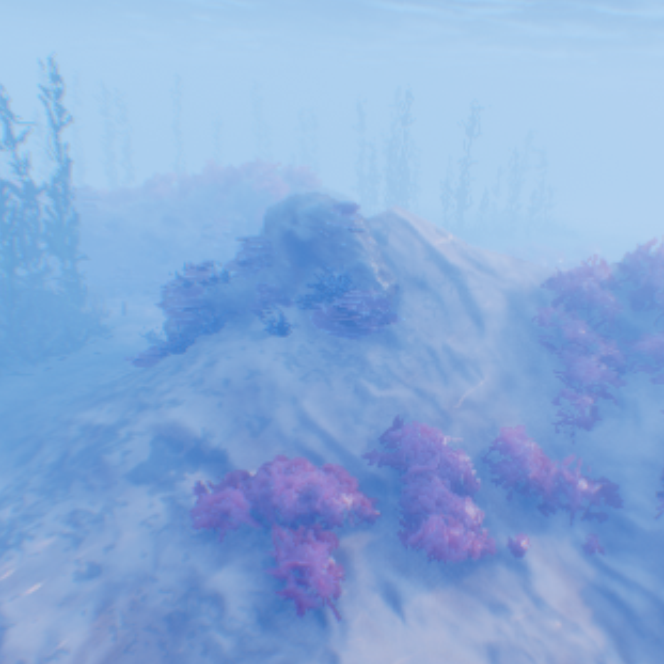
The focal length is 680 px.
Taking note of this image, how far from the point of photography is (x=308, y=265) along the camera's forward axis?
52.6 feet

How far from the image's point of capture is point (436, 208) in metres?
58.3

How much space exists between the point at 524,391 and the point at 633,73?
65403 millimetres

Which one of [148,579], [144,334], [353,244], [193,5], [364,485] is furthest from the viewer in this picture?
[193,5]

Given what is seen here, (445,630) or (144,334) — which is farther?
(144,334)

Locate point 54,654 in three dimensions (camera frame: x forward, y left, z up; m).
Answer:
(9.28, 3.49, -4.20)

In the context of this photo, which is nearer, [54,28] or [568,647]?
[568,647]

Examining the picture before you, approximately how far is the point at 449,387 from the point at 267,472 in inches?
165

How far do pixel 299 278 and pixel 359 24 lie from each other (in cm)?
3810

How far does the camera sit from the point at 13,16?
59.9m

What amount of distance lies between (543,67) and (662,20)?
3259cm

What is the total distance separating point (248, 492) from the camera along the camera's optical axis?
1097 centimetres

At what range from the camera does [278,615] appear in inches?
370

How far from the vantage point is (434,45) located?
2241 inches

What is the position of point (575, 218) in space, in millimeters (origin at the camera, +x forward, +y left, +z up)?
(54777, -20363, 9302)

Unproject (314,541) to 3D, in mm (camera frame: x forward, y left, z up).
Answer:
(9868, 190, -3050)

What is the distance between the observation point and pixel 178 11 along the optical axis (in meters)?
49.5

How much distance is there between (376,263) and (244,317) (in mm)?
3112

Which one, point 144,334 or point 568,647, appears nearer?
point 568,647

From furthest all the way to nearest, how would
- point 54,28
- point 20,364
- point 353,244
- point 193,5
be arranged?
point 54,28 > point 193,5 > point 20,364 > point 353,244

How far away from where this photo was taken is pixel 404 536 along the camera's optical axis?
10364 millimetres

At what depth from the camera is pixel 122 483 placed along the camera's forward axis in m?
12.0

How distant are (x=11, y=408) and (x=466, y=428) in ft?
34.4
